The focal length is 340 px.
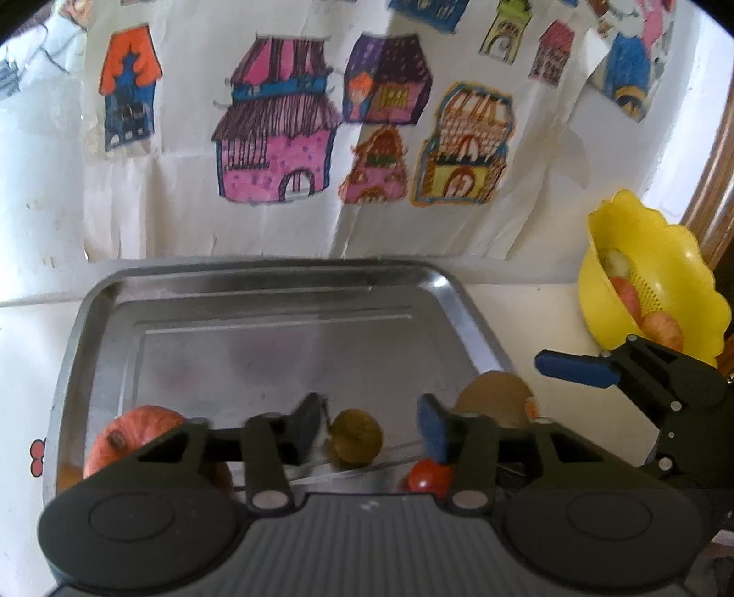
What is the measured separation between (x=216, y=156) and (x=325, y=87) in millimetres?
80

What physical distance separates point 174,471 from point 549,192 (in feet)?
1.176

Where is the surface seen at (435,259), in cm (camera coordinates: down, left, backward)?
(-5.4, -5.9, -30.1)

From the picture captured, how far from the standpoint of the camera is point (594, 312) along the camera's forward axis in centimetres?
28.8

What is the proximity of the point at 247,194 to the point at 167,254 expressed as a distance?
7.1cm

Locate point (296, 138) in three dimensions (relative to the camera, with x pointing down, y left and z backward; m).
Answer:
(-0.113, 0.047, -0.189)

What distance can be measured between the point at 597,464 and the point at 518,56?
26.8 cm

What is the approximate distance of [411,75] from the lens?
0.583 ft

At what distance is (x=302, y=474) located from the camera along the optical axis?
166 mm

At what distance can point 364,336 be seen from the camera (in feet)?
0.805

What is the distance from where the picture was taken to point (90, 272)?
7.73 inches

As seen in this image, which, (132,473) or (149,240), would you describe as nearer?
(132,473)

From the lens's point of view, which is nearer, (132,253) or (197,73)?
(197,73)

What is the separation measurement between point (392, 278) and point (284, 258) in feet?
0.301

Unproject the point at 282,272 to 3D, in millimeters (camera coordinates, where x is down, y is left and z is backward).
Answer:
(-35, 66, -248)

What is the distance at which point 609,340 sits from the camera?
0.902 ft

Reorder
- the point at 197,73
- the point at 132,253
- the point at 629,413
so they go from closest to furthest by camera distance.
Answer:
the point at 197,73
the point at 132,253
the point at 629,413

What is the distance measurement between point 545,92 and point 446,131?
0.346 feet

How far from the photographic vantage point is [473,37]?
0.166 m

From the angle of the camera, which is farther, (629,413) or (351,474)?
(629,413)

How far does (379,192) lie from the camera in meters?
0.230

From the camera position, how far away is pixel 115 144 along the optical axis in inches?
5.84

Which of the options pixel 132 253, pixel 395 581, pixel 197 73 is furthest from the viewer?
pixel 132 253
